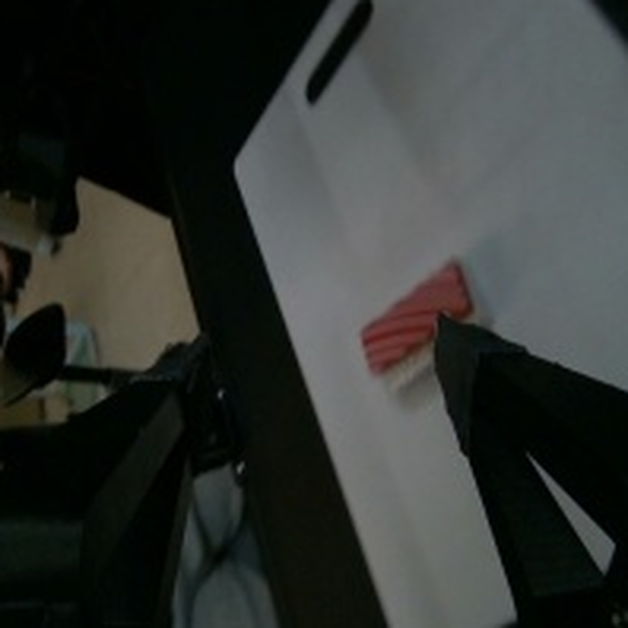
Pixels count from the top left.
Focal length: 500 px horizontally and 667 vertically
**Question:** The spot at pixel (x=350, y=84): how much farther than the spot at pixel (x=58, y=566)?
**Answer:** roughly 12.4 in

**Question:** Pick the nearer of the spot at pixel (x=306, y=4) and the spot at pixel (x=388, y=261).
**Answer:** the spot at pixel (x=388, y=261)

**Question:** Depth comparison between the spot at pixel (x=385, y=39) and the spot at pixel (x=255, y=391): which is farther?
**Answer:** the spot at pixel (x=255, y=391)

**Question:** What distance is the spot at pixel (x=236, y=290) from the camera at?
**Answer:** roughly 18.2 in

